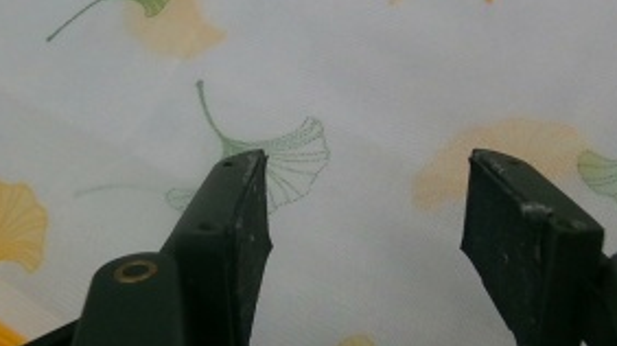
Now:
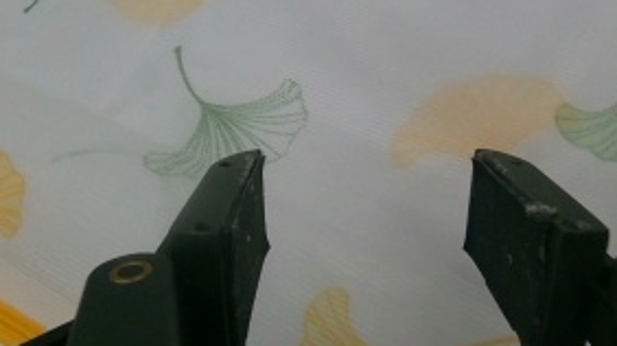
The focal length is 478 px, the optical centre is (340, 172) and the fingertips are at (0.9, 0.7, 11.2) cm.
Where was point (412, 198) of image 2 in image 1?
[432, 240]
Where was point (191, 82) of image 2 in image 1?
[213, 116]
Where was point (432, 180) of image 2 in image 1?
[453, 223]
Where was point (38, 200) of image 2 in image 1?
[60, 235]
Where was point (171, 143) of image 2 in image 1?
[193, 179]
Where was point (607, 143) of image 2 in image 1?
out of view
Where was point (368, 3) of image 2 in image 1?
[390, 41]
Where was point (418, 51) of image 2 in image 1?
[440, 91]
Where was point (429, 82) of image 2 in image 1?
[451, 123]
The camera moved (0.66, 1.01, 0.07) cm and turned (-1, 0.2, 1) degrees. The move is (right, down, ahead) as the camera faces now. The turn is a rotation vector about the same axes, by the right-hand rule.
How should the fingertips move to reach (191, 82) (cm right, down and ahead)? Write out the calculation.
Match in image 1: (213, 116)
Lens distortion: small
Without the rotation = (213, 116) rotated by (1, -0.2, -1) degrees = (210, 110)
Disparity in y = 110 - 82 = 28 px
Pixels from centre = 110 - 172 = -62 px
Depth = (focal length * move down - pixels from centre * move ahead) / disparity = (478 * 1.01 - (-62) * 0.07) / 28 = (482.78 - (-4.34)) / 28 = 487.12 / 28 = 17.4 cm
Right of the camera = (x - centre x) * depth / focal length = (191 - 340) * 17.4 / 478 = -5.4 cm
Down from the camera = (y - centre y) * depth / focal length = (82 - 172) * 17.4 / 478 = -3.3 cm
Offset = (right, down, depth) - fingertips = (-5.4, -3.3, 17.4) - (0.9, 0.7, 11.2) = (-6.3, -4.0, 6.2) cm
Between the fingers? no
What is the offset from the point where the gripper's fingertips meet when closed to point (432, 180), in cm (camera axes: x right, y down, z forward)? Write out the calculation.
Match in image 1: (453, 223)
Lens distortion: small
Without the rotation = (453, 223) rotated by (1, -0.2, -1) degrees = (452, 213)
Disparity in y = 213 - 180 = 33 px
Pixels from centre = 213 - 172 = 41 px
Depth = (focal length * move down - pixels from centre * move ahead) / disparity = (478 * 1.01 - 41 * 0.07) / 33 = (482.78 - 2.87) / 33 = 479.91 / 33 = 14.5 cm
Right of the camera = (x - centre x) * depth / focal length = (432 - 340) * 14.5 / 478 = 2.8 cm
Down from the camera = (y - centre y) * depth / focal length = (180 - 172) * 14.5 / 478 = 0.2 cm
Offset = (right, down, depth) - fingertips = (2.8, 0.2, 14.5) - (0.9, 0.7, 11.2) = (1.9, -0.5, 3.3) cm
Between the fingers? no
